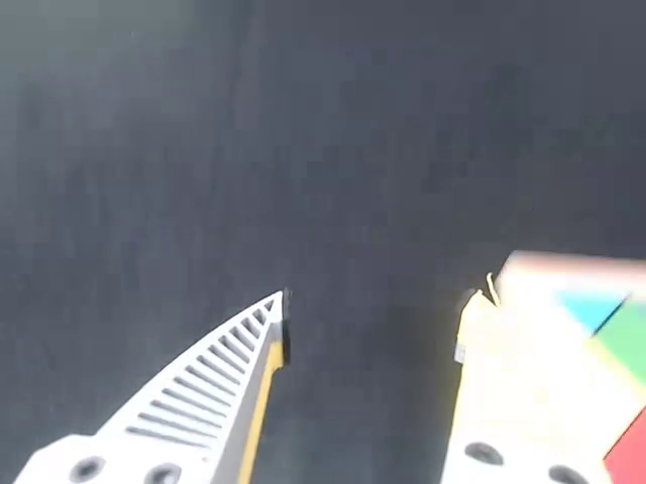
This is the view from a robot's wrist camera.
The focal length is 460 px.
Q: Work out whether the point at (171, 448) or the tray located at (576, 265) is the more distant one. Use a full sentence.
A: From the camera's viewpoint, the farther of the point at (171, 448) and the tray located at (576, 265) is the tray located at (576, 265).
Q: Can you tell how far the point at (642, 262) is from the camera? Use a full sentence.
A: Along the camera's viewing axis, the point at (642, 262) is 244 mm out.
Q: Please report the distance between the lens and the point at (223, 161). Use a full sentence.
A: The distance from the camera to the point at (223, 161) comes out to 270 mm.
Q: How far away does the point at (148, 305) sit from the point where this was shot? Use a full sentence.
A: From the viewpoint of this photo, the point at (148, 305) is 234 mm away.
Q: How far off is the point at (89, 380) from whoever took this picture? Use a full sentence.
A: The point at (89, 380) lies at roughly 219 mm from the camera.
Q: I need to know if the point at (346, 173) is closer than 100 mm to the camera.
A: No
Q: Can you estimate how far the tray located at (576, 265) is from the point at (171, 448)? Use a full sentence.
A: The estimated distance from the tray located at (576, 265) to the point at (171, 448) is 234 mm.
